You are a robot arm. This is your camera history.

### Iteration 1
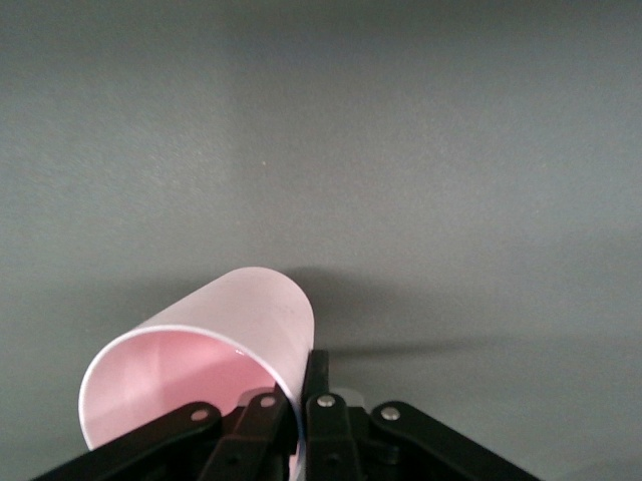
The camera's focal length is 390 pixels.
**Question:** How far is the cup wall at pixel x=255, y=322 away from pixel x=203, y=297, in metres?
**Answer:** 0.027

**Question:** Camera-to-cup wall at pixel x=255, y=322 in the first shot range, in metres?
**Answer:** 0.141

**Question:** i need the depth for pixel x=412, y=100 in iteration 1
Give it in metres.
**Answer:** 0.213


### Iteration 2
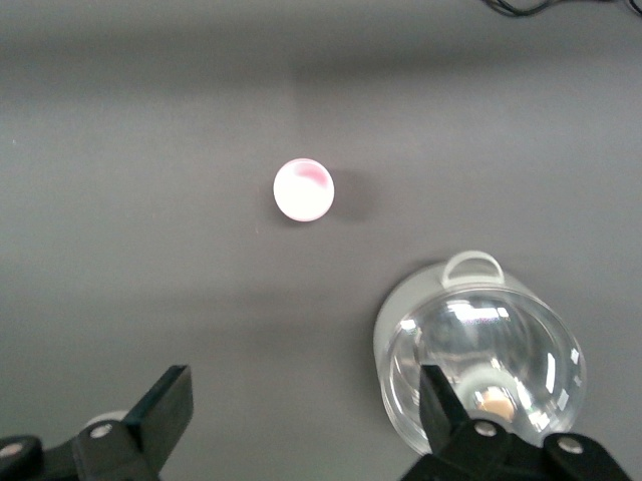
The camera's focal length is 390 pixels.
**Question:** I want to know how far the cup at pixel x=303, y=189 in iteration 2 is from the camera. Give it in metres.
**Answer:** 0.550

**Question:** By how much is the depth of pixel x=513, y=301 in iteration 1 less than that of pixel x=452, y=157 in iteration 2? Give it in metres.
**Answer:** 0.336

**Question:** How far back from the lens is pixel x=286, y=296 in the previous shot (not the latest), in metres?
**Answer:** 0.187

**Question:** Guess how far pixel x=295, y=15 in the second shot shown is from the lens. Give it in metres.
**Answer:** 0.541

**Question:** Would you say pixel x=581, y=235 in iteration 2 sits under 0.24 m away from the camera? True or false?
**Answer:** false

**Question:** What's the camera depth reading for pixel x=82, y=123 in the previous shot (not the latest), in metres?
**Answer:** 0.220

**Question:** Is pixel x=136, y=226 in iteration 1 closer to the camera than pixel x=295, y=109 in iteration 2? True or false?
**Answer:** true

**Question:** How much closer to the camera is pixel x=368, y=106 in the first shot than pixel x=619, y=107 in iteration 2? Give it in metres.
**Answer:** 0.316

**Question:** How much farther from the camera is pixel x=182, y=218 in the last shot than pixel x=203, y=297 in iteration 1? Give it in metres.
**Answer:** 0.447

